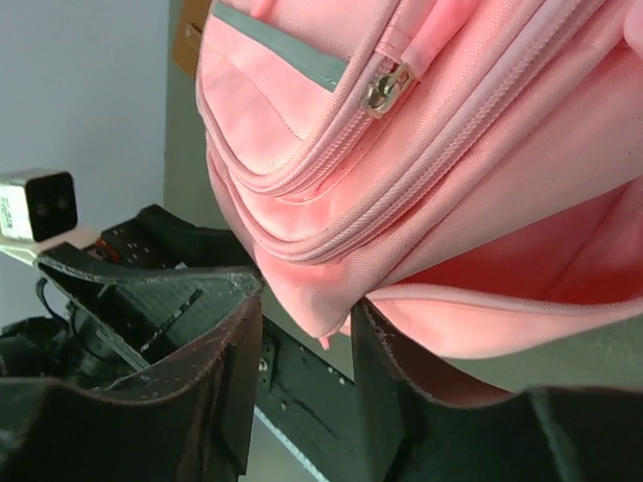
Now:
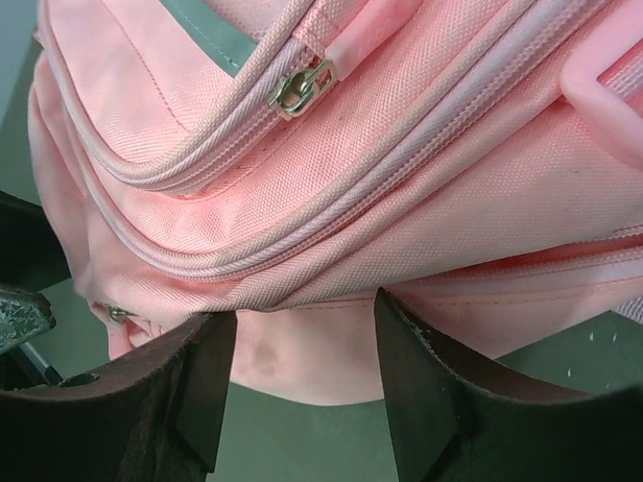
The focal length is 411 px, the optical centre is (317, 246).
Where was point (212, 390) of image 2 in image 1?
on the gripper
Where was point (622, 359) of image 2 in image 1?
out of view
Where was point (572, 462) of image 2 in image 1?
on the gripper
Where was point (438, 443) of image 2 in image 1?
on the gripper
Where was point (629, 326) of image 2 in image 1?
out of view
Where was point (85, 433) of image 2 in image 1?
on the gripper
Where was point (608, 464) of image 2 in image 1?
on the gripper
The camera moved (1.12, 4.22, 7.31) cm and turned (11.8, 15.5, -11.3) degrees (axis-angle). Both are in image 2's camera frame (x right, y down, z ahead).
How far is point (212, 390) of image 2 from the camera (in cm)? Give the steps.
In image 1: it moves with the camera, so can't triangulate
Depth by eye ~ 11.1 cm
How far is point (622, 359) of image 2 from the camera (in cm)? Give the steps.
In image 1: out of view, so can't triangulate
Depth by eye ~ 14.5 cm
